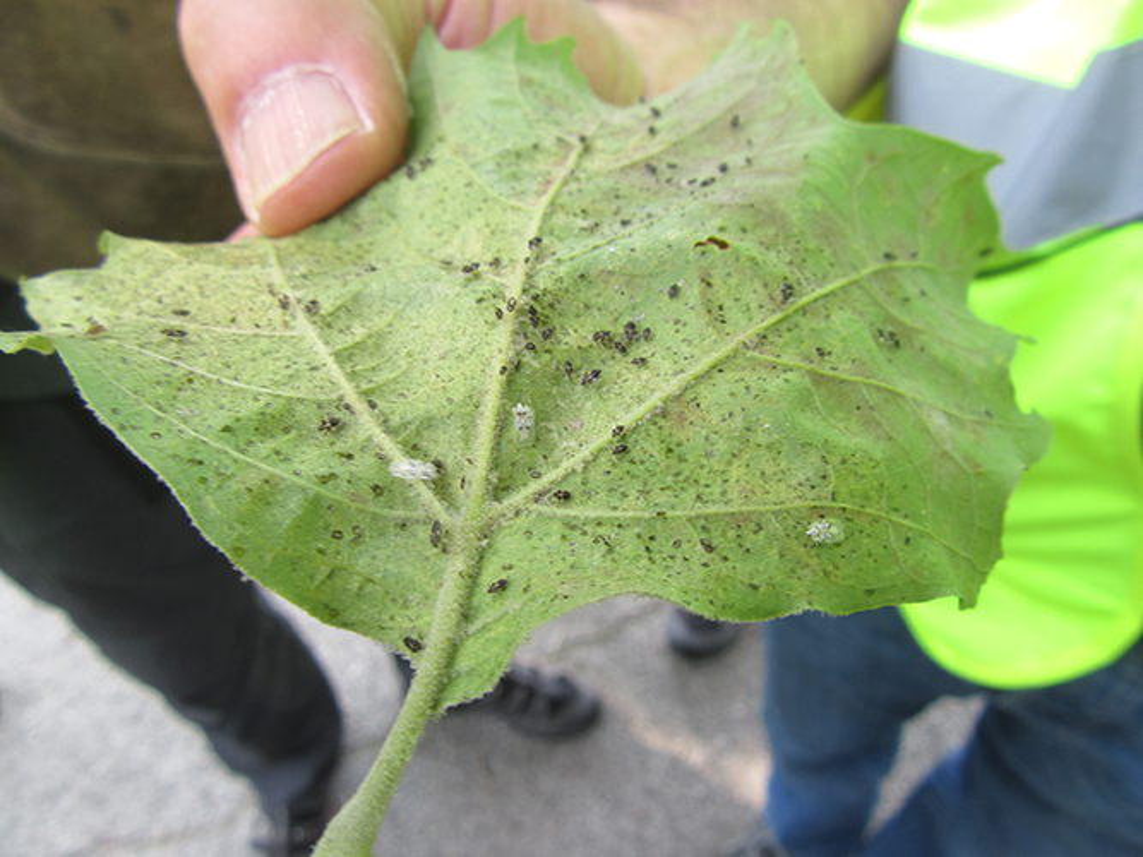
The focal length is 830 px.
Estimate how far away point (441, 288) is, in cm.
39.4
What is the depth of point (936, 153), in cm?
43.7
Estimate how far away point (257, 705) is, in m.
0.785
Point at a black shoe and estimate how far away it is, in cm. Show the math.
Position in the image: (532, 701)
Opposite edges: (400, 672), (598, 715)
Apparent size = √((598 − 400)² + (715 − 672)²) = 203 px
Physical size ≈ 23.0 cm
Depth = focal length × physical size / apparent size = 830 × 23.0 / 203 = 94.0 cm
